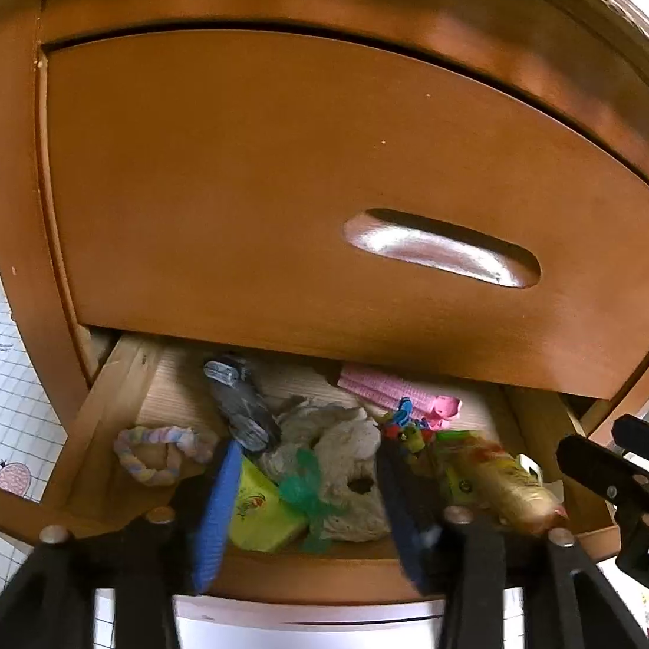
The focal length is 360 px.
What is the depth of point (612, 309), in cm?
15.6
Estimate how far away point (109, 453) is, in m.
0.21
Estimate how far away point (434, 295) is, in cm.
16.2
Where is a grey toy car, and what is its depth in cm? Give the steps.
Position in the image: (242, 402)
Endpoints: (217, 356), (266, 451)
Size in the image = sqrt((266 - 217)**2 + (451 - 356)**2) = 107 px
Physical size ~ 7.7 cm
Distance = focal length * physical size / size in the image = 360 * 7.7 / 107 = 25.9 cm
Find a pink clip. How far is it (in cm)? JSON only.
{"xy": [396, 388], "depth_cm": 29.8}
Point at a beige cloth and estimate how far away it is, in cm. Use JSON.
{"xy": [342, 450], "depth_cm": 24.2}
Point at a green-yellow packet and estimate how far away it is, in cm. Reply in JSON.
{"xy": [260, 509], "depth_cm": 21.9}
